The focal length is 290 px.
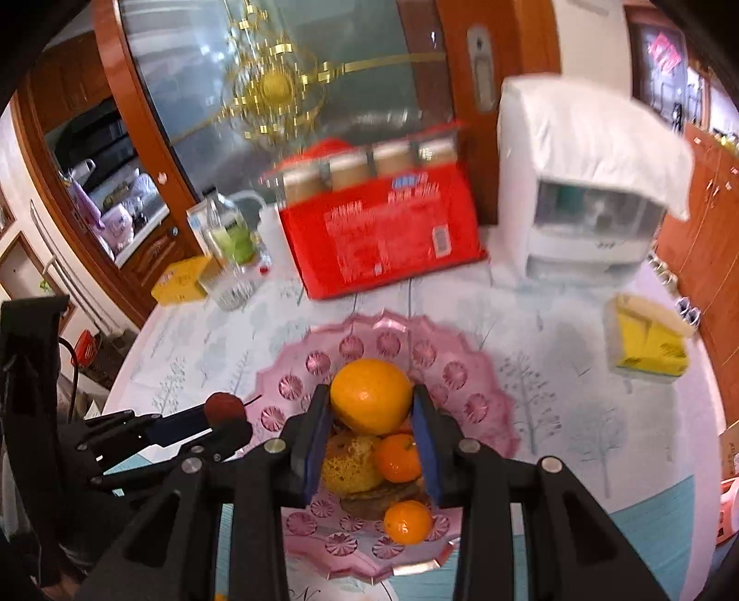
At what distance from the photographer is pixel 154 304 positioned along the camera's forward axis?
3.738 feet

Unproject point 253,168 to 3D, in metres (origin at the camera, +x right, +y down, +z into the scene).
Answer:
(-0.250, -0.319, 0.504)

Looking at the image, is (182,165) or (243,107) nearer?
(243,107)

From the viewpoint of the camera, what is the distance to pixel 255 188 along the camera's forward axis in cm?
53.3

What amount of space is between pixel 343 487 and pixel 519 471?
0.652 feet

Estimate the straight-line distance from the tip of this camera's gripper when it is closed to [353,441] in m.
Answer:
0.134

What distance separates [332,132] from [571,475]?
55.1 centimetres

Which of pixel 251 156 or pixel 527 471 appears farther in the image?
pixel 251 156

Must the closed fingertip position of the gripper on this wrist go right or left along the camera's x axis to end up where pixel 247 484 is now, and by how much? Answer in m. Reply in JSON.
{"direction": "left", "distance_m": 0.034}

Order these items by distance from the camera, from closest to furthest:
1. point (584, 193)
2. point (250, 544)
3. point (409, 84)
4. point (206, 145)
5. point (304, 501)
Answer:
point (250, 544), point (304, 501), point (584, 193), point (409, 84), point (206, 145)

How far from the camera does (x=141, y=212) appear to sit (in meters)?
1.068

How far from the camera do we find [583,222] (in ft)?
0.893

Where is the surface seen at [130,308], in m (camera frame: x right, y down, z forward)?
(-1.146, -0.048, 0.982)

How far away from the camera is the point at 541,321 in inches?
13.42

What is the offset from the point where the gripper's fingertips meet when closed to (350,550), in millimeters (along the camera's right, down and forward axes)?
(-19, 163, 53)

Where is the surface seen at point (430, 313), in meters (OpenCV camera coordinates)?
(0.085, -0.007, 0.393)

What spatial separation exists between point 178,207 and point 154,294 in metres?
0.228

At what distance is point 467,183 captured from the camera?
366mm

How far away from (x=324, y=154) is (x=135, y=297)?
1.256 m

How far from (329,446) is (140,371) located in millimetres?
484

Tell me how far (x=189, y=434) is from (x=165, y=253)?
156.3cm

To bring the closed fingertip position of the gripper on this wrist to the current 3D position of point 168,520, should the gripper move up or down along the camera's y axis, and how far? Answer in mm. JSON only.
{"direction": "down", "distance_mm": 17}

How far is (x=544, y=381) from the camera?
0.289m

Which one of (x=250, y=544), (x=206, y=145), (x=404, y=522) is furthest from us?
(x=206, y=145)

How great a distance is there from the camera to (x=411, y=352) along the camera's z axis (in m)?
0.313

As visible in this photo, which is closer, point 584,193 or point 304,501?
point 304,501

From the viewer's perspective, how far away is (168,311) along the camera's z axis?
1.795 feet
